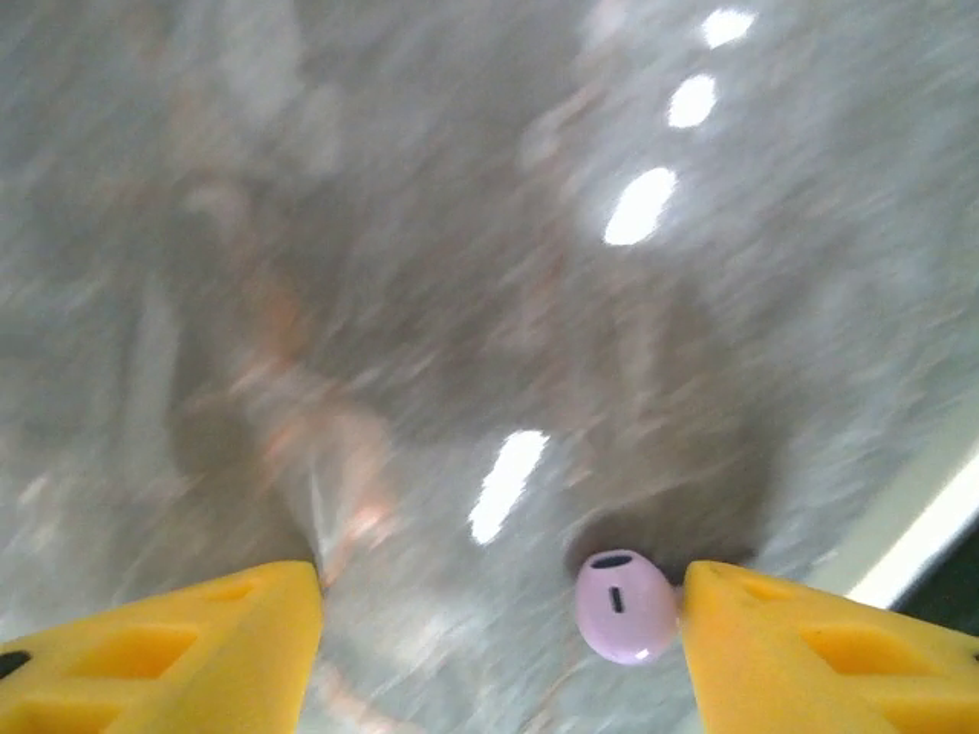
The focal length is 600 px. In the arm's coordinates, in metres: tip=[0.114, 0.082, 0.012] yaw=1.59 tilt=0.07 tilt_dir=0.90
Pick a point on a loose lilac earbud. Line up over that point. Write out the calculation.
Loose lilac earbud: at (623, 607)
Going straight down, the gripper lands at: (497, 575)
Error right in the picture ≈ 0.019 m
Error up in the picture ≈ -0.001 m
Picture right, in the arm's axes = (cos(yaw), sin(yaw)) = (cos(1.59), sin(1.59)) = (-0.019, 1.000)
Picture up, in the arm's axes = (-sin(yaw), cos(yaw)) = (-1.000, -0.019)
Move = error right · picture right + error up · picture up = 0.019 · (-0.019, 1.000) + (-0.001) · (-1.000, -0.019) = (0.001, 0.019) m
New position = tip + move = (0.114, 0.082) + (0.001, 0.019) = (0.115, 0.101) m
Length of the move = √(0.001² + 0.019²) = 0.019 m
Already lined up (within 0.02 m)? 0.019 < 0.02, so yes
